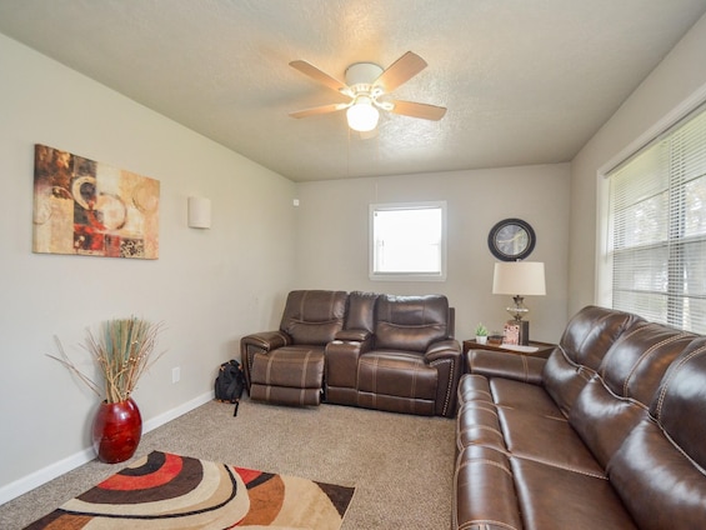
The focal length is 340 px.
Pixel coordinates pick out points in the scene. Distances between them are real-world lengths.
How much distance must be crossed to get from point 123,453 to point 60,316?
0.94 meters

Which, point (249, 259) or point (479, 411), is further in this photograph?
point (249, 259)

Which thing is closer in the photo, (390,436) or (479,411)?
(479,411)

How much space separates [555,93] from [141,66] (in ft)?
8.94

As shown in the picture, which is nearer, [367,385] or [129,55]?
[129,55]

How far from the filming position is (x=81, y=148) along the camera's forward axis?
2205 mm

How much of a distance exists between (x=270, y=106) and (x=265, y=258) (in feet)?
6.57

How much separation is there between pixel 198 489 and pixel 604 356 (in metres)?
2.33

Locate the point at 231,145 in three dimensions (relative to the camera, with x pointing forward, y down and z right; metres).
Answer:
(3.45, -1.21, -1.23)

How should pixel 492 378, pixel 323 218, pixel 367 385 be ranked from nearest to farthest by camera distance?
pixel 492 378
pixel 367 385
pixel 323 218

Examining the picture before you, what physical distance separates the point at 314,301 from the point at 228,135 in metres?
1.91

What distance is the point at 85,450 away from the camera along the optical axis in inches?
87.2

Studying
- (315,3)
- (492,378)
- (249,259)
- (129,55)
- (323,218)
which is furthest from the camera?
(323,218)

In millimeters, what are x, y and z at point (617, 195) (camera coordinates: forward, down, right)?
(2696, -560, 2144)

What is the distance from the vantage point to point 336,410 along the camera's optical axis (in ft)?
9.97

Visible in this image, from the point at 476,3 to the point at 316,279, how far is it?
12.1 ft

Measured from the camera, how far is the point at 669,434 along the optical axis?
1094 mm

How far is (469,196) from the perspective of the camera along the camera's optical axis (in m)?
4.17

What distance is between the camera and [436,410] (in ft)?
9.55

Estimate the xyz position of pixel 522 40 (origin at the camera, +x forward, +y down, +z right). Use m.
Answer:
(1.79, -1.20, 0.91)

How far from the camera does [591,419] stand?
1.50 m

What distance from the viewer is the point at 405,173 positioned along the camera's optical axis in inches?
171

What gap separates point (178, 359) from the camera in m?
2.94
